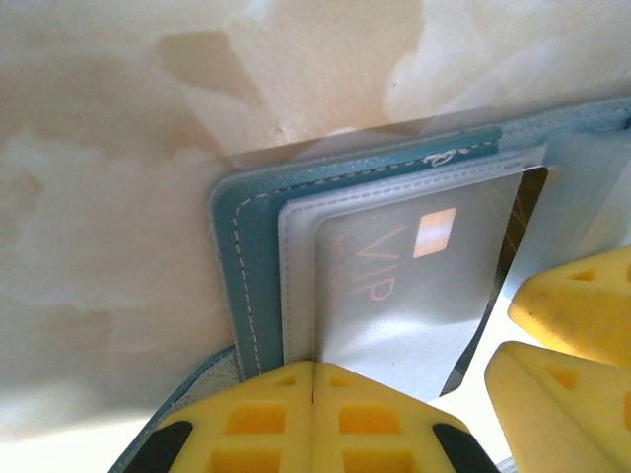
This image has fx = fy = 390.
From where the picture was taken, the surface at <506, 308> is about 11.3 cm away.
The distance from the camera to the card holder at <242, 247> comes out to 6.6 cm.
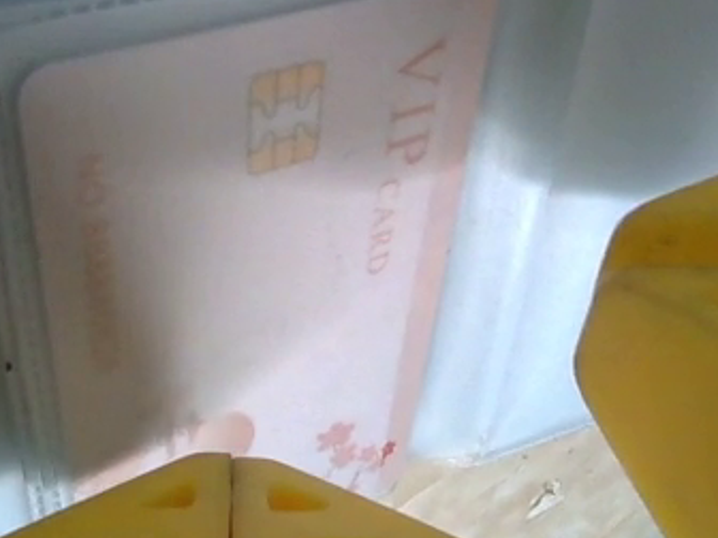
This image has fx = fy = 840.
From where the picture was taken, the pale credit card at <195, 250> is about 8.6 cm away.
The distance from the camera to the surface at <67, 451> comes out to 9.1 cm.
